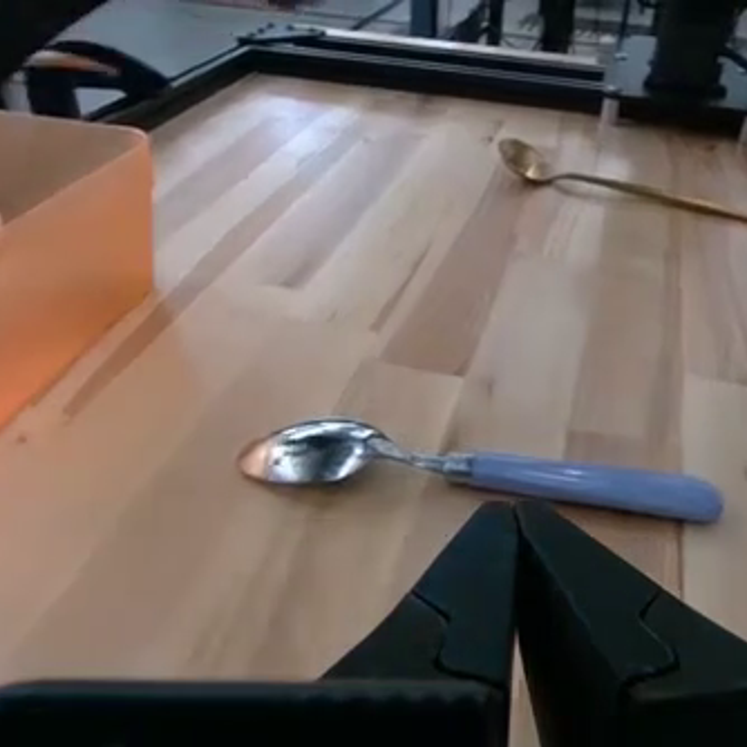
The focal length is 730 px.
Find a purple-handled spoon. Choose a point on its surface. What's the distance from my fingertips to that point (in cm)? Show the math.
Where the fingertips would meet: pixel (519, 536), depth ≈ 11.0 cm
Purple-handled spoon: pixel (470, 468), depth ≈ 25.0 cm
Forward = object depth − fingertip depth = 25.0 − 11.0 = 14.0 cm
Right of the fingertips ≈ -0.4 cm
Down from the fingertips ≈ 0.1 cm
Distance = √(forward² + right² + down²) = √(14.0² + (-0.4)² + 0.1²) = 14.0 cm
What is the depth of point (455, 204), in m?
0.433
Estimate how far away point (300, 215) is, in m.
0.412
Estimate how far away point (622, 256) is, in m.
0.391
